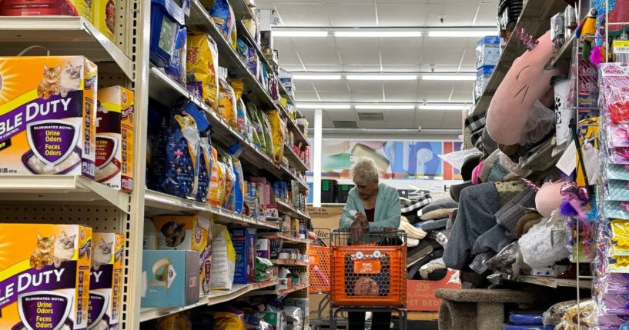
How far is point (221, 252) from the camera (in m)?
3.381
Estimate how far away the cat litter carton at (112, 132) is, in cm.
198.0
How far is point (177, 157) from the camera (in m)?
2.590
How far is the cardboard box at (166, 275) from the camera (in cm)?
238.9
